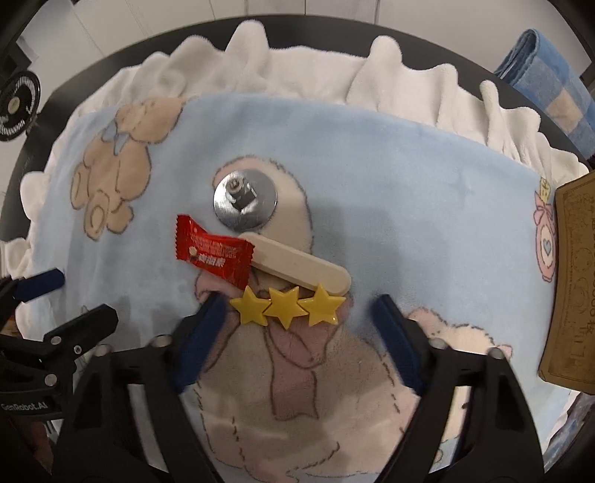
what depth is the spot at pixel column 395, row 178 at 12.4 centimeters
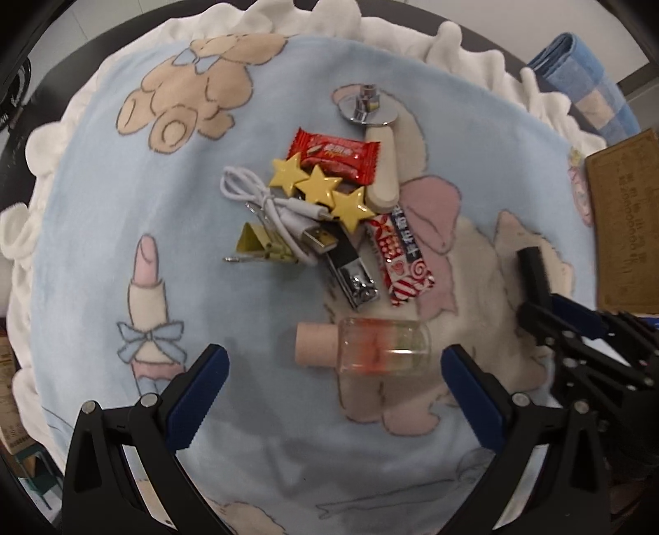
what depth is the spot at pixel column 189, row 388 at 7.3 centimeters
